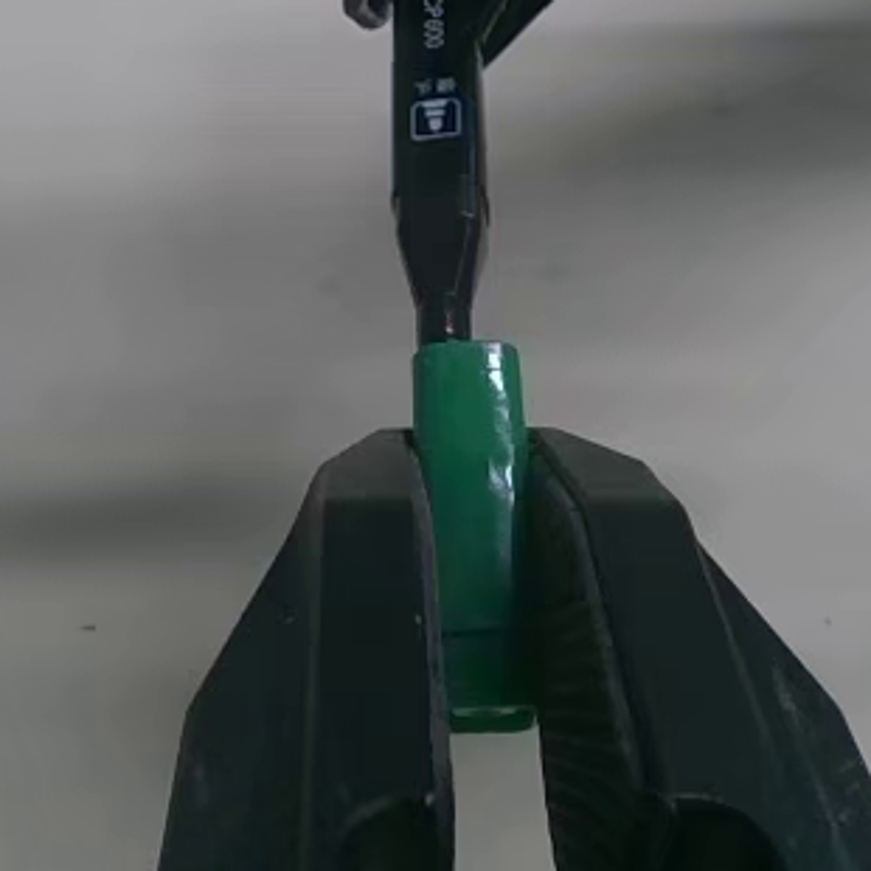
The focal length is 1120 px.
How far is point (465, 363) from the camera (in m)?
0.10
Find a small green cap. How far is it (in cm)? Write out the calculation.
Position in the image: (470, 518)
Edges: (463, 340), (496, 729)
Apparent size = √((496 - 463)² + (729 - 340)²) = 390 px
True size ≈ 3.4 cm
Depth = focal length × true size / apparent size = 1120 × 3.4 / 390 = 9.8 cm
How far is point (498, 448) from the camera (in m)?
0.10
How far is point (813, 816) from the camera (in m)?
0.06
